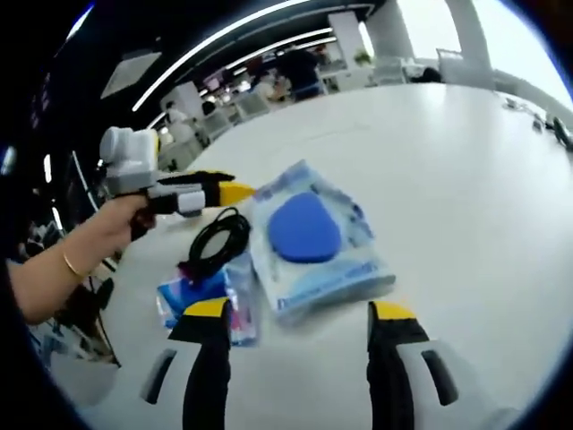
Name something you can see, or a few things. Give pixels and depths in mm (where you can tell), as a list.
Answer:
- coiled black cable (215, 242)
- small blue packet (197, 296): 182 mm
- white table (466, 179)
- blue-and-white plastic packet (322, 288): 140 mm

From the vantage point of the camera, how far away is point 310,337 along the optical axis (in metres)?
0.136

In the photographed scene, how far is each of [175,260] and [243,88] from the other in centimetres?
366.2

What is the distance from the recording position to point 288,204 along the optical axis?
9.82 inches

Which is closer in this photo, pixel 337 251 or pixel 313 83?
pixel 337 251

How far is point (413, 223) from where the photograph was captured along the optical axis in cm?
17.6

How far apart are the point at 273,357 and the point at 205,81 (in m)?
3.936

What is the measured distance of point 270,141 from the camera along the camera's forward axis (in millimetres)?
518

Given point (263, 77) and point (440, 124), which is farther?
point (263, 77)

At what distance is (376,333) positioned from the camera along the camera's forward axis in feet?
0.235

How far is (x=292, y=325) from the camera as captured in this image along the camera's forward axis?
148 mm

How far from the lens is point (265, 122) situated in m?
0.772

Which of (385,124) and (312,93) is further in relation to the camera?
(312,93)

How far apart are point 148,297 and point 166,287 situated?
0.401ft

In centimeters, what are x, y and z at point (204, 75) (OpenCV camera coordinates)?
(-264.1, -412.4, 383.8)

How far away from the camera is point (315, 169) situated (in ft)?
1.039

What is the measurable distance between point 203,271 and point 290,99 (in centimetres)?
268.1

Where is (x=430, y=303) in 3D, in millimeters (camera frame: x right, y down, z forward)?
(110, 69, 116)
